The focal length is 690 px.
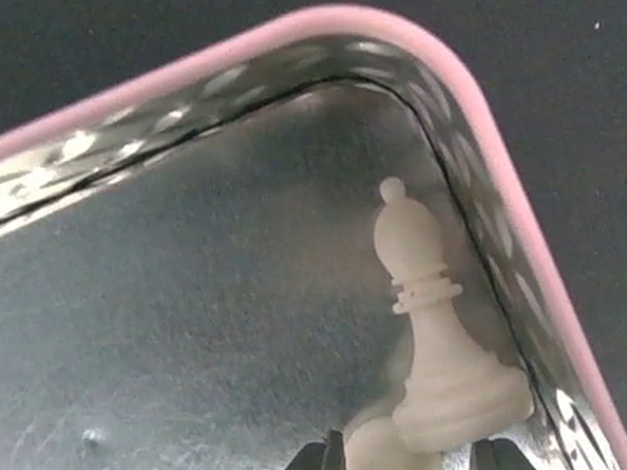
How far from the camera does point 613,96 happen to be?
0.10m

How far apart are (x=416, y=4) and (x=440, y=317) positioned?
48 mm

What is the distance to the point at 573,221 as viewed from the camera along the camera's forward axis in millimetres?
105

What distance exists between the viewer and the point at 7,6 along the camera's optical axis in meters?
0.11

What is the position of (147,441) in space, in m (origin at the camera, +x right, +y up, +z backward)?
(-0.026, -0.032, -0.110)

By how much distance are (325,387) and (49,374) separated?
0.04 meters

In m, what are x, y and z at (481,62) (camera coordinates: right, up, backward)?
(0.026, 0.027, -0.104)

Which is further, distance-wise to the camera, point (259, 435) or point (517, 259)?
point (259, 435)

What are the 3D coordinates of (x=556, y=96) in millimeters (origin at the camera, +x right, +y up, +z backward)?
(38, 22, -103)

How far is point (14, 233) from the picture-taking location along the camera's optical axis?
10.8cm

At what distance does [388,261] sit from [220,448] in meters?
0.04

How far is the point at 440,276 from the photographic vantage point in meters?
0.10

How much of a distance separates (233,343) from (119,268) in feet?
0.07

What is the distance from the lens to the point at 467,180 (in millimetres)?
87

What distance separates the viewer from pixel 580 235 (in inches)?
4.13

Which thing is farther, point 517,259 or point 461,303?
point 461,303

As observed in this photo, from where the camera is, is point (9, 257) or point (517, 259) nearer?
point (517, 259)

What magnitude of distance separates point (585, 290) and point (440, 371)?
0.095 feet

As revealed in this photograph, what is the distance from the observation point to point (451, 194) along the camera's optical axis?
10.3 centimetres

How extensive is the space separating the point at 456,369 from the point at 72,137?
0.06 m

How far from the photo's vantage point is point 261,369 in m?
0.11
